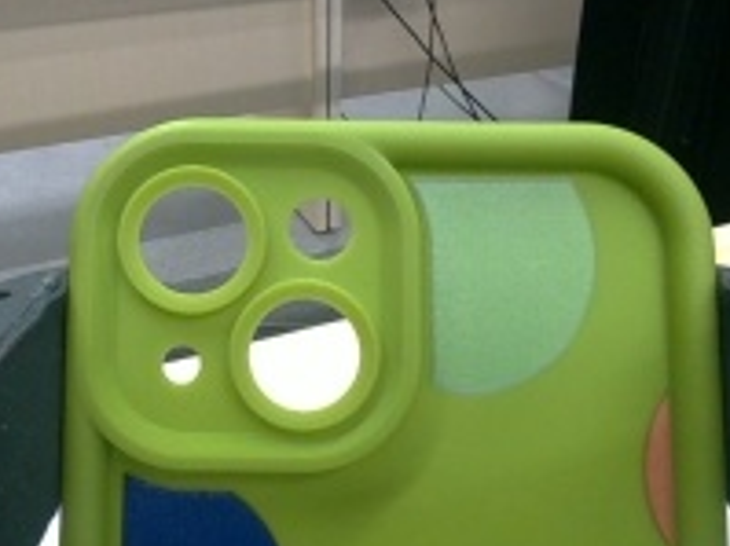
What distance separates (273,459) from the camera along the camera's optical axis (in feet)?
0.284

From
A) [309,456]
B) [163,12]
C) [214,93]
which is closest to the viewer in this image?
[309,456]

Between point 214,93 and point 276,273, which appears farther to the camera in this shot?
point 214,93

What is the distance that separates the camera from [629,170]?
3.56 inches

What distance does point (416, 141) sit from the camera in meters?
0.090

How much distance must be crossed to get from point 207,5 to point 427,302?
5.009 ft

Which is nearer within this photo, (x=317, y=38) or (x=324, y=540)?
(x=324, y=540)

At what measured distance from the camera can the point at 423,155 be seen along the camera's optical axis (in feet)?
0.296

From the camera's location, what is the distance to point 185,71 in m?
1.557

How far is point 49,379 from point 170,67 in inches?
61.11

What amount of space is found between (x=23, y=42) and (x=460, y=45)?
883 millimetres

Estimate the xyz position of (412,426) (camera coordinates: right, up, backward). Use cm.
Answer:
(0.5, -1.7, -8.9)

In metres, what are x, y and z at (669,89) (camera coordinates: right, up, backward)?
(0.512, 0.311, -1.367)

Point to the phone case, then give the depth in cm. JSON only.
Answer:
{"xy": [497, 423], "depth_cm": 8.9}

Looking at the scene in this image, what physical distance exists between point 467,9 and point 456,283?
1687mm

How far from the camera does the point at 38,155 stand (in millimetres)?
2202

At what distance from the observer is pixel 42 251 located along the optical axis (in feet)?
5.834

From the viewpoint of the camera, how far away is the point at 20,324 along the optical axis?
0.257 feet
